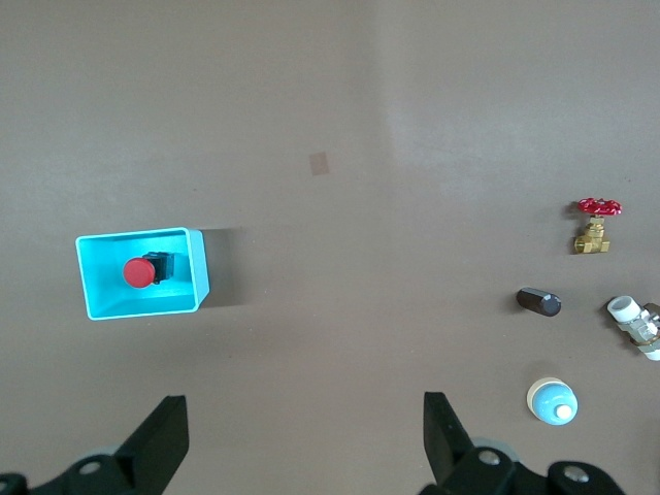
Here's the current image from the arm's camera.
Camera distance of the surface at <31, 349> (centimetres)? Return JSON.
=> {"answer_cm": 58.8}
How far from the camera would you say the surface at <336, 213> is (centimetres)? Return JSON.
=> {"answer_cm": 55.8}
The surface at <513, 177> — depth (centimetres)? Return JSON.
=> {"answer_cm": 54.8}
